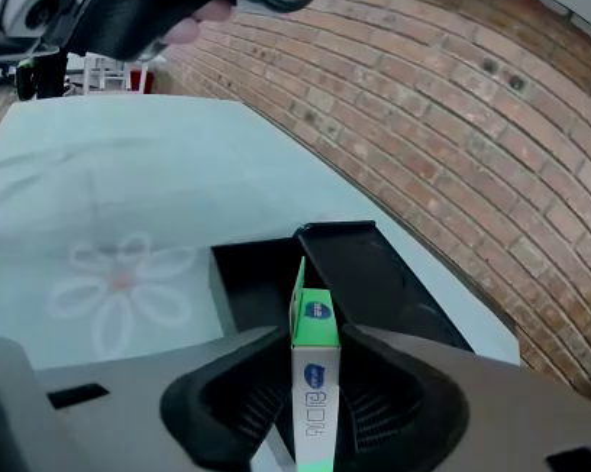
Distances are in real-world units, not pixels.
The direct distance between the point at <448, 109> and the point at <477, 255> works out to 362mm.
Measured from the camera, the closer of the point at <455, 96> and the point at <465, 255> is the point at <455, 96>.
A straight line from the point at <455, 96> to the point at <465, 255> would be 388mm long.
Measured from the camera, the closer of the point at <445, 216> and the point at <448, 109> is the point at <448, 109>.
